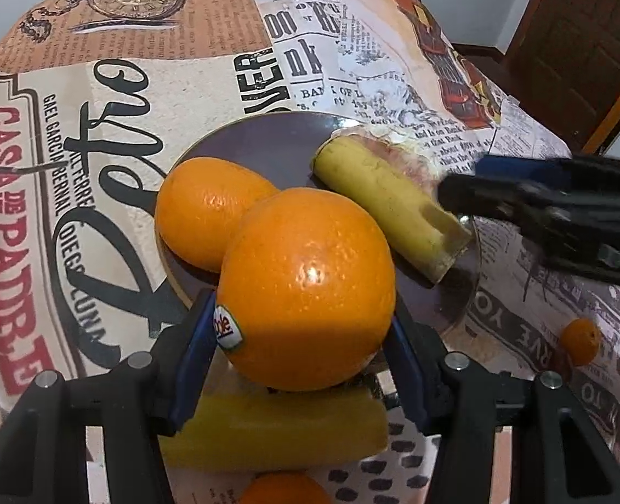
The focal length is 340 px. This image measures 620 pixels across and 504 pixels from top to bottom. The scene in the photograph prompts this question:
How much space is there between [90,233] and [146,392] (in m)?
0.15

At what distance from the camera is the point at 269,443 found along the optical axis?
118 millimetres

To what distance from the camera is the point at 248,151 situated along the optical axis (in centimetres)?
21.7

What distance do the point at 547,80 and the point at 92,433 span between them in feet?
7.37

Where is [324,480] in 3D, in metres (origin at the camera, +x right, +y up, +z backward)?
(0.007, -0.110, -0.134)

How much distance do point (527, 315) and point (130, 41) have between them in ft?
1.40

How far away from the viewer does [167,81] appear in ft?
0.85

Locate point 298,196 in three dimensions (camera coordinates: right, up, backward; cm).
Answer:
(-0.3, 1.6, -9.9)

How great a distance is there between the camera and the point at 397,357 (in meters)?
0.09

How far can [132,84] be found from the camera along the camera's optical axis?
0.25m

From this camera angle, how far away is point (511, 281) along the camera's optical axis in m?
0.21

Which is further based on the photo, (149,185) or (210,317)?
(149,185)

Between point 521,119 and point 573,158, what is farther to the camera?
point 521,119

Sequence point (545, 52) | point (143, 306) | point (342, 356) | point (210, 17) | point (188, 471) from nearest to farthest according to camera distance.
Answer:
1. point (342, 356)
2. point (188, 471)
3. point (143, 306)
4. point (210, 17)
5. point (545, 52)

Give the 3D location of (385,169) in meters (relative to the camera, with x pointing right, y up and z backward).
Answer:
(0.044, 0.047, -0.187)

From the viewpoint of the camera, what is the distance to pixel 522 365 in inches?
6.83

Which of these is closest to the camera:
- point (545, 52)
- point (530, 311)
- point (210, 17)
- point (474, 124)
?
point (530, 311)

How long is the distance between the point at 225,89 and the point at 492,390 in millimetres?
294

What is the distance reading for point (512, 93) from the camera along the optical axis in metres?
1.51

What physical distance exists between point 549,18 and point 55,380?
88.60 inches

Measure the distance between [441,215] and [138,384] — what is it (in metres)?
0.16

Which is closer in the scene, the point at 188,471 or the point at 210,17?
the point at 188,471

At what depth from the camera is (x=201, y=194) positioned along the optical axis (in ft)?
0.47
